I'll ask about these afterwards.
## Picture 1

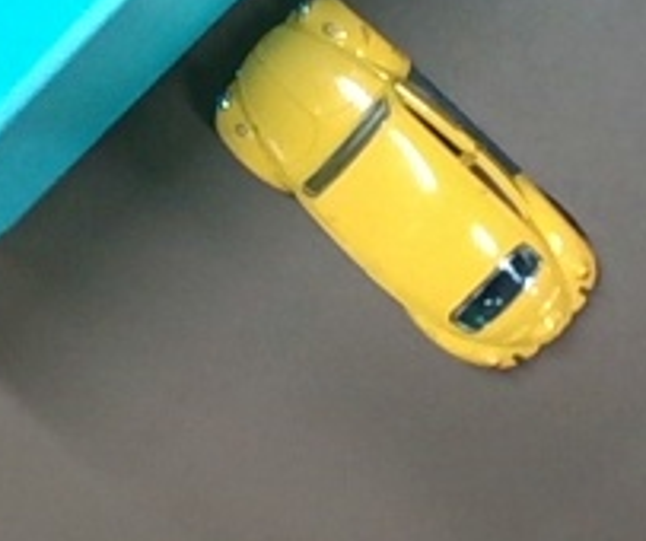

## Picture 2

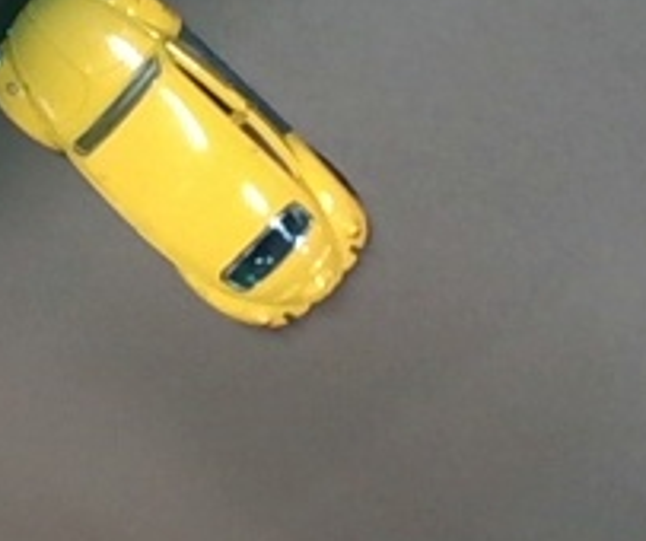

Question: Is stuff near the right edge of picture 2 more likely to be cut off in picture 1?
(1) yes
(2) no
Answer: 1

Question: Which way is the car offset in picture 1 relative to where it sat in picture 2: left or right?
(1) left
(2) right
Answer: 2

